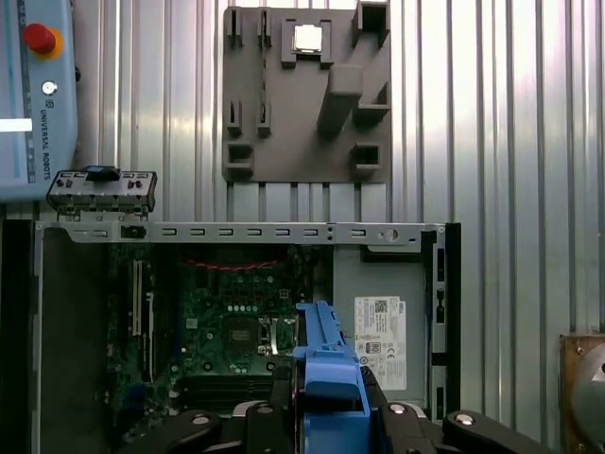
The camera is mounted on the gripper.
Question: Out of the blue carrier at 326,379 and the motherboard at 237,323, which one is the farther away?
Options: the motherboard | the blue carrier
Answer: the motherboard

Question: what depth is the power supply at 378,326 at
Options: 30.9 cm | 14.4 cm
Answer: 30.9 cm

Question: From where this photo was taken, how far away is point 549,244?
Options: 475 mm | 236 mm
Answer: 475 mm

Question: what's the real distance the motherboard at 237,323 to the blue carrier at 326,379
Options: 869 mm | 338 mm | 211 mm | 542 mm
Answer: 338 mm

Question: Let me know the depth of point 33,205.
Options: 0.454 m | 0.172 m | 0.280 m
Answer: 0.454 m

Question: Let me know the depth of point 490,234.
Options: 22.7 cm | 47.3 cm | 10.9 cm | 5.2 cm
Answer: 47.3 cm

